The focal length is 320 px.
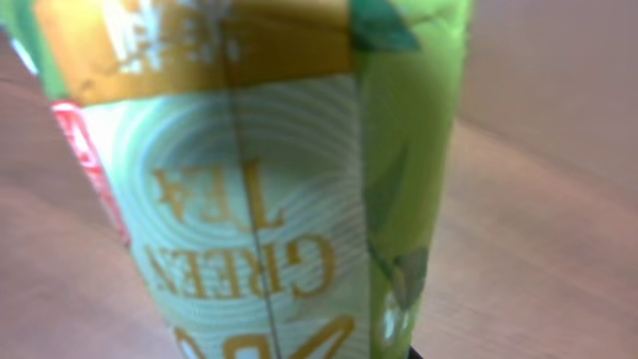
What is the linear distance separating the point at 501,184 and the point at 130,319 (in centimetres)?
51.3

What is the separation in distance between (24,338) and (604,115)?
71.3 cm

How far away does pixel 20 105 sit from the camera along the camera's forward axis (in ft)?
1.40

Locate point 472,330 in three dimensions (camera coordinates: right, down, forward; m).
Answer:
(0.193, 0.188, 0.396)

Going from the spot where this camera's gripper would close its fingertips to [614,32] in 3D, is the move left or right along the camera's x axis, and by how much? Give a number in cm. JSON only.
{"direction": "right", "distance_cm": 29.2}

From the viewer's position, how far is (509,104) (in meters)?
0.44

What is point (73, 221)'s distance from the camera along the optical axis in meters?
0.39

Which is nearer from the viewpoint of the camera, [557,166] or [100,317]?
[100,317]

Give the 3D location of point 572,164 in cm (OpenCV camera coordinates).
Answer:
(38.5, -2.1, 48.1)

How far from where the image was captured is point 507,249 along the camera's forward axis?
435mm

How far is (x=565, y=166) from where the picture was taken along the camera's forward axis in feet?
1.60

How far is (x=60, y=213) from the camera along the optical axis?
389 mm

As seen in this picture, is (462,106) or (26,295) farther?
(462,106)

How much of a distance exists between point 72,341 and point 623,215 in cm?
73.8

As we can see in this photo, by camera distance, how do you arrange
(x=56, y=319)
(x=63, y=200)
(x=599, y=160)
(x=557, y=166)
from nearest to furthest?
(x=56, y=319) → (x=63, y=200) → (x=599, y=160) → (x=557, y=166)

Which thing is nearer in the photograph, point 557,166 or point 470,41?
point 470,41

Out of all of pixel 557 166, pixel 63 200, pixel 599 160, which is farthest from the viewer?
pixel 557 166

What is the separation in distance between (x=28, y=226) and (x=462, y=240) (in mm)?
541

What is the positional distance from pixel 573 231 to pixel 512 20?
309mm

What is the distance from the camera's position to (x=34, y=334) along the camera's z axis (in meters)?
0.35

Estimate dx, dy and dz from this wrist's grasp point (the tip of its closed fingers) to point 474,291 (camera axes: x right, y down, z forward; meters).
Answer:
(0.203, 0.111, 0.317)

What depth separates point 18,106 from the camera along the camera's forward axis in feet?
1.40

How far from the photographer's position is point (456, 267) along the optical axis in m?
0.42

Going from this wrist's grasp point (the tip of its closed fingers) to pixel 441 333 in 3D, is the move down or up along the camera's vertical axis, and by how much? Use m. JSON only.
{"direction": "down", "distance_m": 0.154}

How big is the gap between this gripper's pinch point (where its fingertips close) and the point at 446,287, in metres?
0.37

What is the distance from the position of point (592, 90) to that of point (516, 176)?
0.14 m

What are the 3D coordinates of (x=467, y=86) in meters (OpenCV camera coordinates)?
(0.212, -0.129, 0.451)
